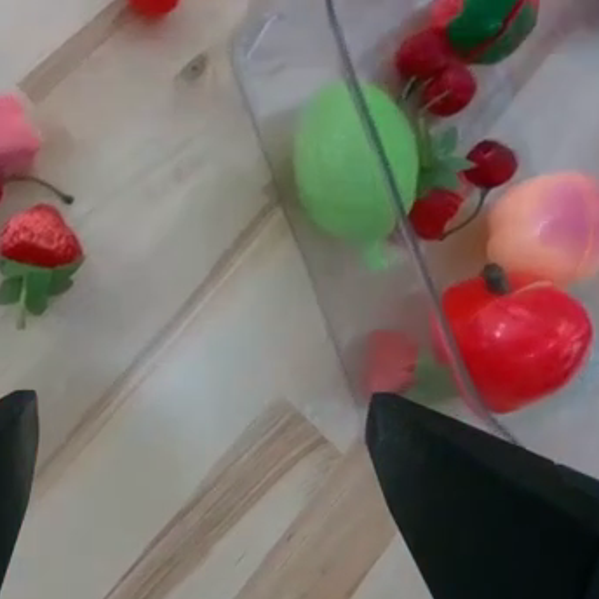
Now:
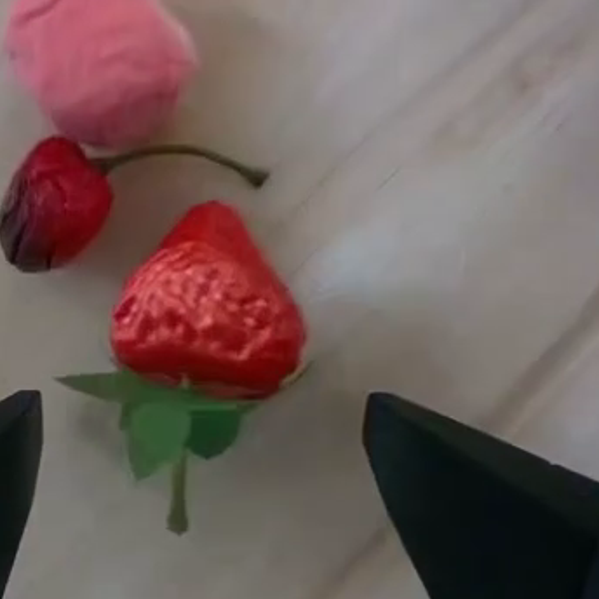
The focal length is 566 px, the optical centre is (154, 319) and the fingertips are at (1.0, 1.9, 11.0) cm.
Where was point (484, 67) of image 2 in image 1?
[165, 168]
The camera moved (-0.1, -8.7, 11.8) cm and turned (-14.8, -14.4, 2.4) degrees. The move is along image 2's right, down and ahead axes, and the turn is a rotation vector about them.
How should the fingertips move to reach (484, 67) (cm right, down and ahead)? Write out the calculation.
In image 1: (165, 168)
Lens distortion: small
With the camera's turn undone = (165, 168) rotated by (14.8, 14.4, -2.4) degrees = (311, -19)
Shift in x = 311 - 484 = -173 px
Pixels from centre = 311 - 154 = 157 px
Depth = (focal length · move right - pixels from centre · move ahead) / shift = (566 · (-0.1) - 157 · 11.8) / (-173) = (-56.6 - 1852.6) / (-173) = -1909.2 / (-173) = 11.0 cm
Right of the camera = (x - centre x) · depth / focal length = (484 - 154) · 11.0 / 566 = 6.4 cm
Down from the camera = (y - centre y) · depth / focal length = (67 - 319) · 11.0 / 566 = -4.9 cm
Offset = (right, down, depth) - fingertips = (6.4, -4.9, 11.0) - (1.0, 1.9, 11.0) = (5.4, -6.8, 0.0) cm
Between the fingers? no
